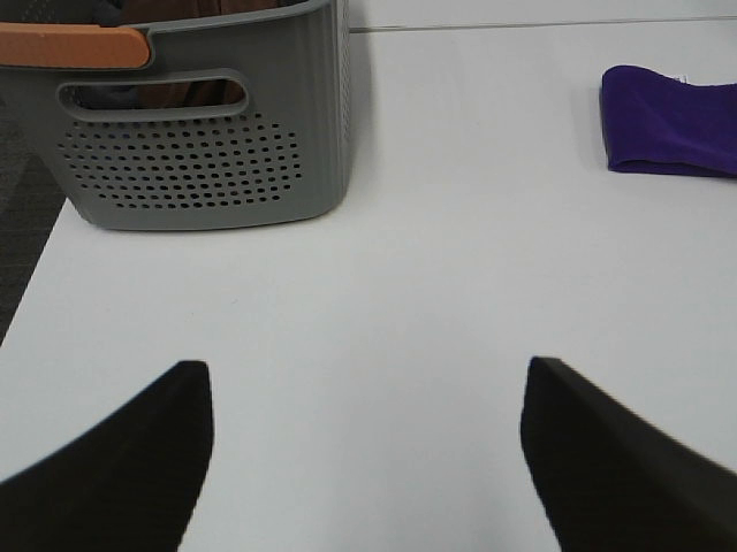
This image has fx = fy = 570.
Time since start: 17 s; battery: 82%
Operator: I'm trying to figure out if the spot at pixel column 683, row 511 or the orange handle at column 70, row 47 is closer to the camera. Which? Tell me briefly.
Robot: Should be the spot at pixel column 683, row 511.
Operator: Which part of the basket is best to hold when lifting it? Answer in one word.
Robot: Handle
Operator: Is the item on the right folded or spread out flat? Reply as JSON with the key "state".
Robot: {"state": "folded"}
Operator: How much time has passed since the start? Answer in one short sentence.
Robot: 17 seconds have passed since the start.
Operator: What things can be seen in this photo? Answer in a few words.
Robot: Grey basket, purple cloth, white table, black gripper fingers
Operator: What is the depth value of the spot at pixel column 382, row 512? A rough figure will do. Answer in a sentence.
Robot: The spot at pixel column 382, row 512 sits about 33 centimetres away.
